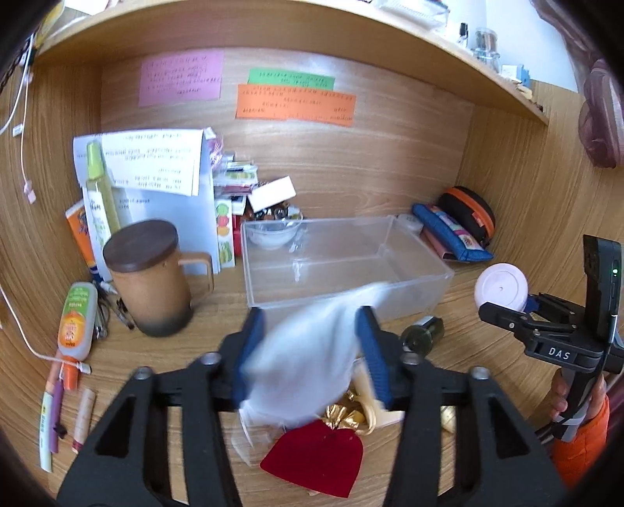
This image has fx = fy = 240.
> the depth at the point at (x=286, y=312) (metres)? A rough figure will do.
The camera is 0.22 m from the point at (x=286, y=312).
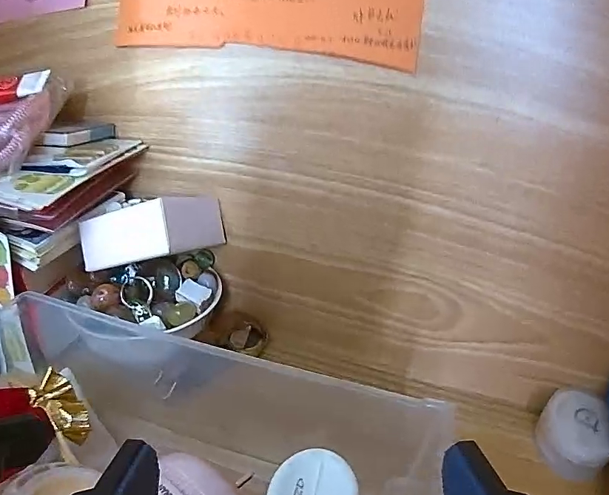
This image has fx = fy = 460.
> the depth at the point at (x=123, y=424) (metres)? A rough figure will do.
The camera is 0.25 m from the point at (x=123, y=424).
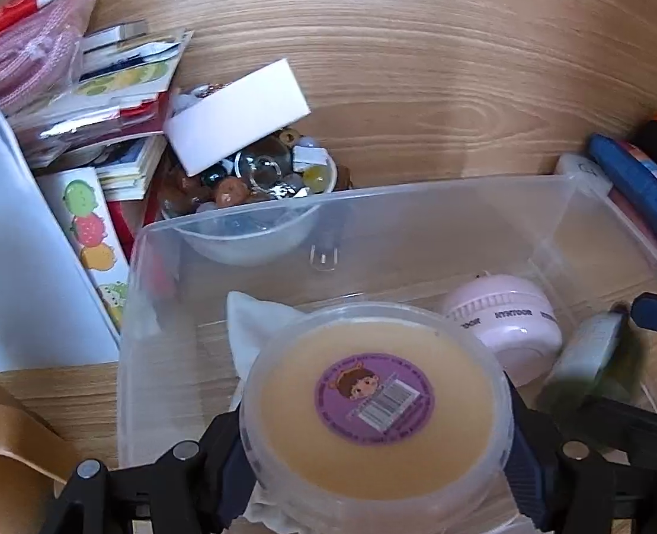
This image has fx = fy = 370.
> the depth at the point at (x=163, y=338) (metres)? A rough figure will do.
The camera is 0.15 m from the point at (x=163, y=338).
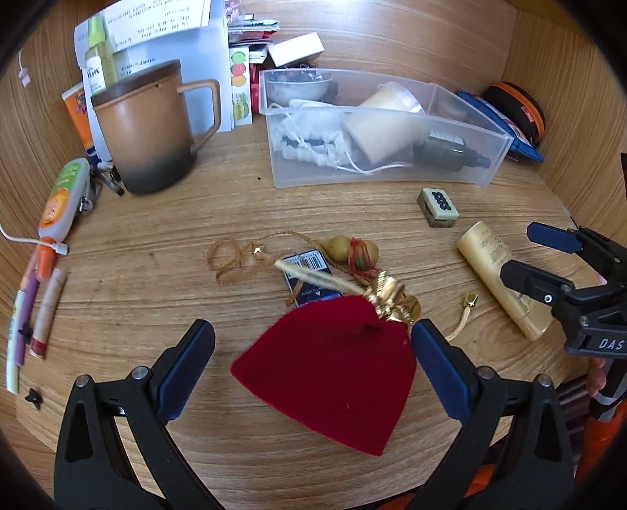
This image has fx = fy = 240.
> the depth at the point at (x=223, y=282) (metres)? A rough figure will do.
The camera is 0.14 m from the point at (x=223, y=282).
